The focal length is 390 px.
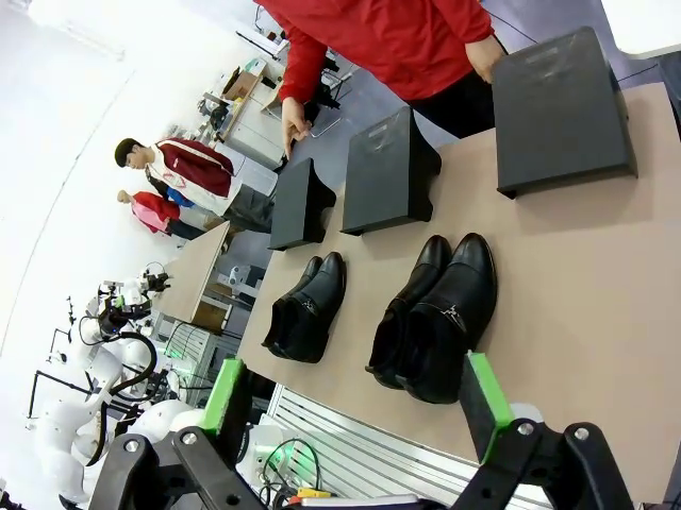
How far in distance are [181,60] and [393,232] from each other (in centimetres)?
535.8

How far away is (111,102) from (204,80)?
1415 mm

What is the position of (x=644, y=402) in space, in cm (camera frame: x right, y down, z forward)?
(33.5, 15.5, 31.2)

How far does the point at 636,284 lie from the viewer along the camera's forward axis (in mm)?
374

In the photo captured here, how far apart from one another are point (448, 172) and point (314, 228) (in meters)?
0.431

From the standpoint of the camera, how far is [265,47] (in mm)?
4564

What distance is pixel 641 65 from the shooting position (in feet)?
3.920

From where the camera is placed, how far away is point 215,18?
14.475ft

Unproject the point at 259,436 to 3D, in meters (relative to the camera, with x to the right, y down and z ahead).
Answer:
(-0.237, 0.501, 1.018)

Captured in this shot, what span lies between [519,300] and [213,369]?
1.922 metres

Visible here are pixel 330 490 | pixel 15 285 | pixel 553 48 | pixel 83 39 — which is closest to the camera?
pixel 553 48

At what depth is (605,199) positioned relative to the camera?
448 mm

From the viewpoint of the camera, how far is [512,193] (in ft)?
1.873

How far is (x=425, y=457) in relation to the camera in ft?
2.191

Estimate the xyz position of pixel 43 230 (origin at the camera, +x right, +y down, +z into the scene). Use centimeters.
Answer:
(-368.6, -40.1, 375.1)

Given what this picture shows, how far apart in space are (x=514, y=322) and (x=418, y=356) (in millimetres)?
146

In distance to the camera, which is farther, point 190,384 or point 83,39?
point 83,39

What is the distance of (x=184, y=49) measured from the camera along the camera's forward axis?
463.3 centimetres

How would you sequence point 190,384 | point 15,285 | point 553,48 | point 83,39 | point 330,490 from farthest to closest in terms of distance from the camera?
1. point 83,39
2. point 15,285
3. point 190,384
4. point 330,490
5. point 553,48

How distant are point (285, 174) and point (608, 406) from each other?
3.461 feet

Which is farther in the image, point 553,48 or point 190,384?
point 190,384

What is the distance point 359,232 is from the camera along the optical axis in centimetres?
89.3

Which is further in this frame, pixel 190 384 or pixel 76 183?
pixel 76 183
